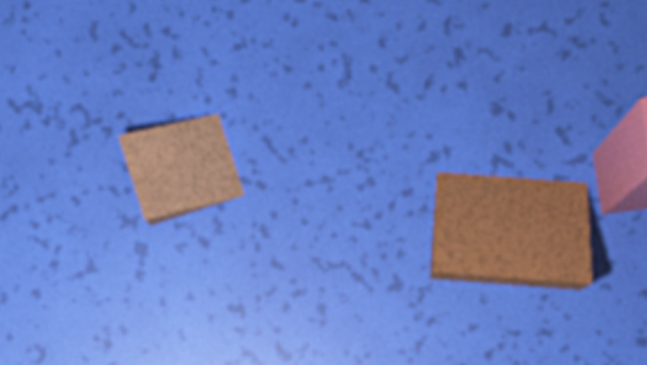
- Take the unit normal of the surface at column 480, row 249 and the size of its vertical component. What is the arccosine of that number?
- Roughly 30 degrees.
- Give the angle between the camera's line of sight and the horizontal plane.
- Roughly 80 degrees.
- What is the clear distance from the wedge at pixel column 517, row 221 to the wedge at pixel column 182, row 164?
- Roughly 4.7 in.
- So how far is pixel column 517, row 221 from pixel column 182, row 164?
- Roughly 8.3 in.
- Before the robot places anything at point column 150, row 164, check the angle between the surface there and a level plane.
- Roughly 21 degrees.
